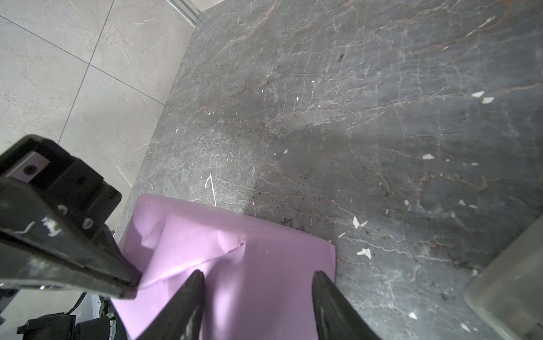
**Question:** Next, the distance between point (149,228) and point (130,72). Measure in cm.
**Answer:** About 60.5 centimetres.

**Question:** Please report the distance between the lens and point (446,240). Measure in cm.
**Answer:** Approximately 13.6 centimetres.

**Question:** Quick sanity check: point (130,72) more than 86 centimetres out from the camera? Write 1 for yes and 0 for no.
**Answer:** 0

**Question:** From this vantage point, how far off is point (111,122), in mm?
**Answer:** That's 559 millimetres.

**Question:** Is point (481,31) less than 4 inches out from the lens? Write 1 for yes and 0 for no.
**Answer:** 0

